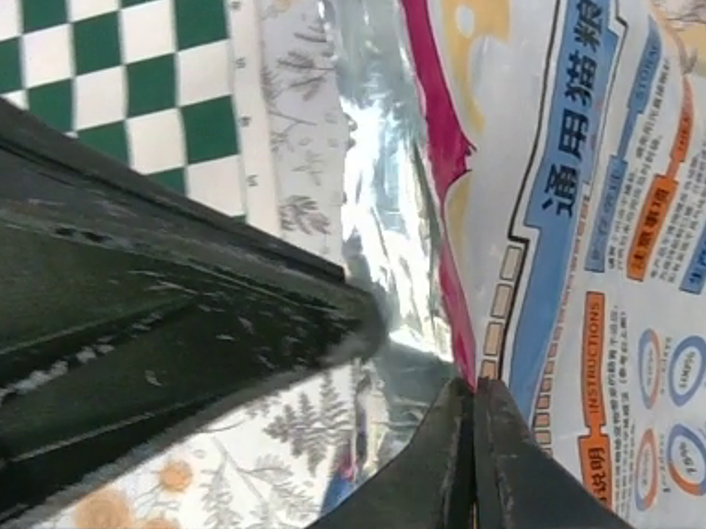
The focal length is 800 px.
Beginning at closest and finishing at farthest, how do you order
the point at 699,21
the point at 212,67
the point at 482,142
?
the point at 482,142 < the point at 699,21 < the point at 212,67

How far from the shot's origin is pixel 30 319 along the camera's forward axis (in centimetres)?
13.8

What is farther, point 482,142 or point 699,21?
point 699,21

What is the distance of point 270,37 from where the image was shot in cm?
50.3

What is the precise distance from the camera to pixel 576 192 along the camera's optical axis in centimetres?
18.7

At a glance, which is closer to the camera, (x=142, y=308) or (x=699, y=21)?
(x=142, y=308)

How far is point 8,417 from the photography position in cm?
14.4

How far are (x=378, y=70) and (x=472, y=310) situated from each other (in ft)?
0.158

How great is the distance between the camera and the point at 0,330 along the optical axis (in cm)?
13.8

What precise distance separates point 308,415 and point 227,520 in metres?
0.079

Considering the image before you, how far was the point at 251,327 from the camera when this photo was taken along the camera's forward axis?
15.0 centimetres

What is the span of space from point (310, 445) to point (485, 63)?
1.110 feet

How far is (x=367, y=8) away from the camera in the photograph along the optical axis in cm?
14.6

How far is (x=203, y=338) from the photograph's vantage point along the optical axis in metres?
0.149

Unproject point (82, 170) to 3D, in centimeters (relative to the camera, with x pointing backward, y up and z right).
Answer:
(-14.6, 1.6, -4.5)

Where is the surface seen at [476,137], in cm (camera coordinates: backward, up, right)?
(-15.7, 2.5, 2.5)

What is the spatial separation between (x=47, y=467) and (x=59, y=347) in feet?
0.076

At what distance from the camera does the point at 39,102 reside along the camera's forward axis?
1.824 ft

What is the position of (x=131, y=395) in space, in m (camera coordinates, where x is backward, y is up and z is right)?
(-0.150, -0.024, -0.039)

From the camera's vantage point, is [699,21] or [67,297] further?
[699,21]

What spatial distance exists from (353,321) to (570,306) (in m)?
0.062

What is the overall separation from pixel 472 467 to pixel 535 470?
1.6 centimetres

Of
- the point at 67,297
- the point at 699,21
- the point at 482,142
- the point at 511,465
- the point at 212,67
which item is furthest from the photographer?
the point at 212,67
